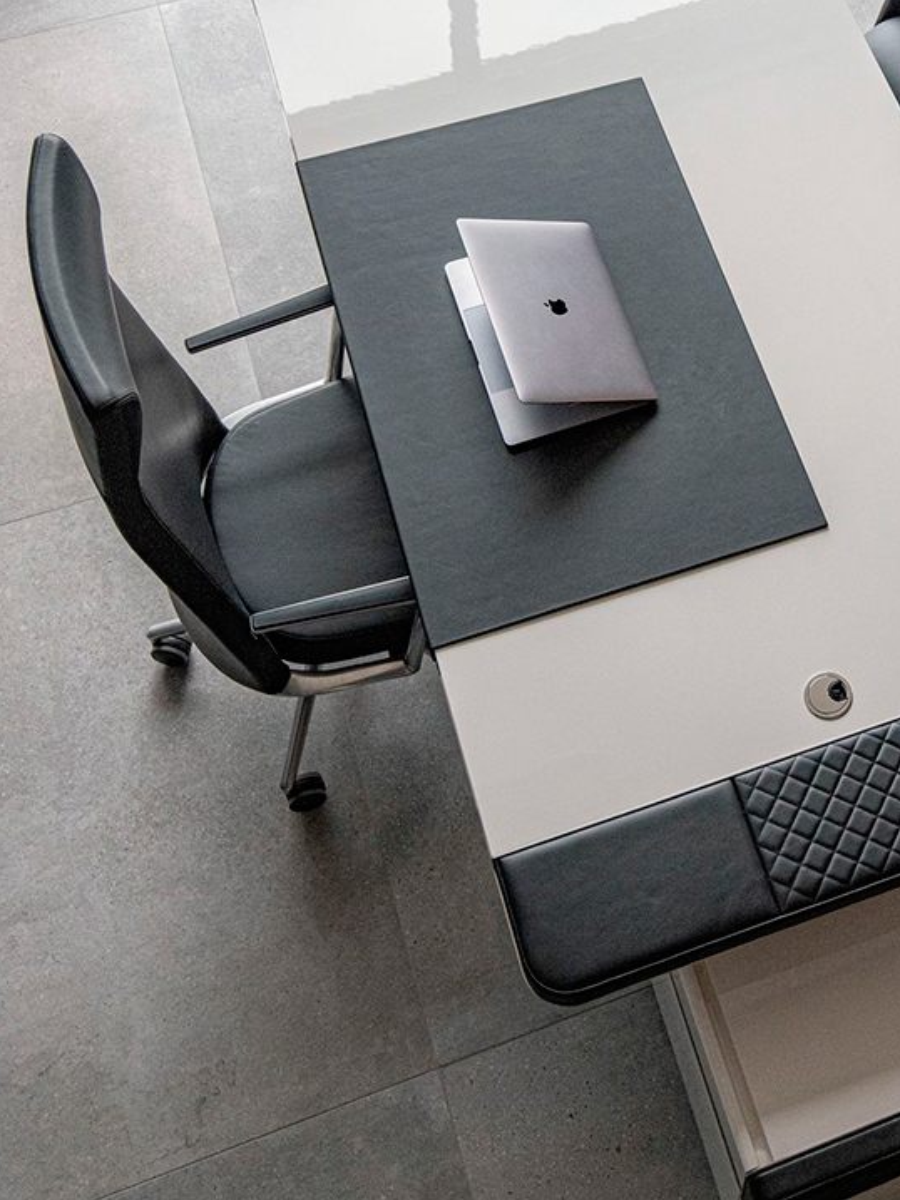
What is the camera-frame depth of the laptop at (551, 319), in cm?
186.8
